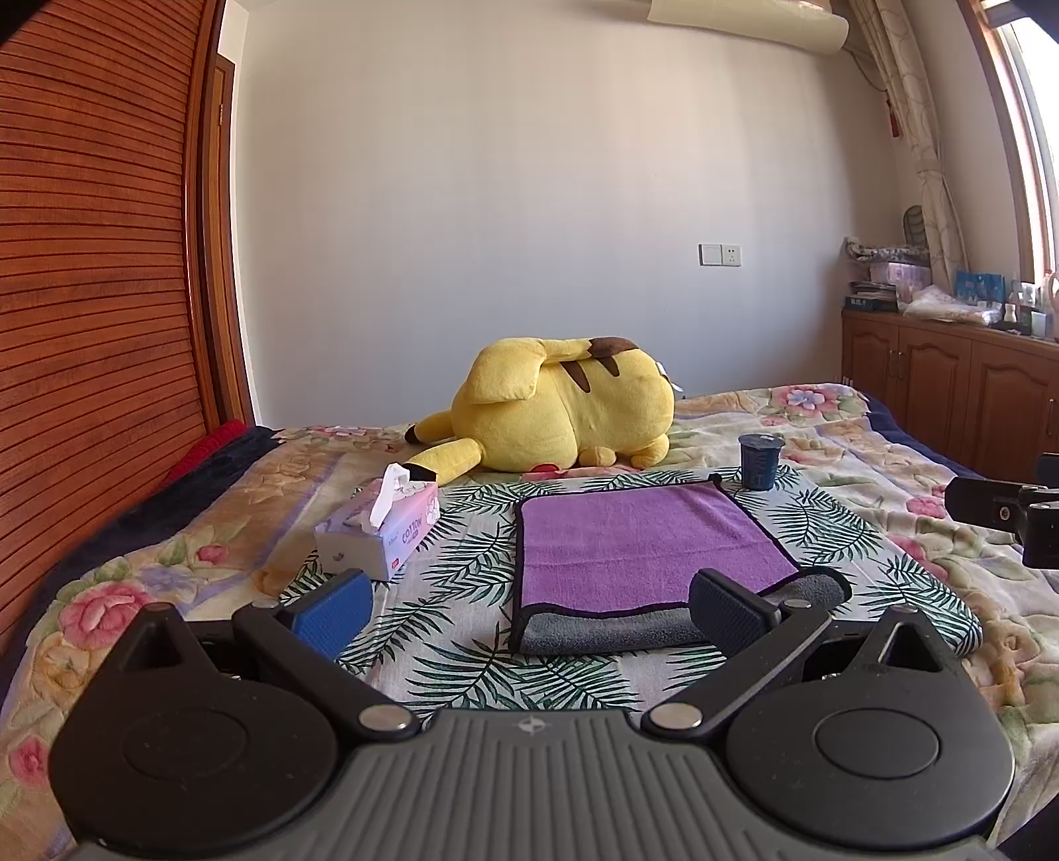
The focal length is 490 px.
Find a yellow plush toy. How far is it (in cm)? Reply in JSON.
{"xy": [535, 402], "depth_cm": 76.1}
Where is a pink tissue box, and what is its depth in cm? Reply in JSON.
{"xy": [343, 545], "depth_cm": 45.8}
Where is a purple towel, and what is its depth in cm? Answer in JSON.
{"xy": [612, 554], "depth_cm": 48.4}
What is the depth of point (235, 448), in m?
0.81
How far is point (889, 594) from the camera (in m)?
0.36
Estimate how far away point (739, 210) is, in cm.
155.6
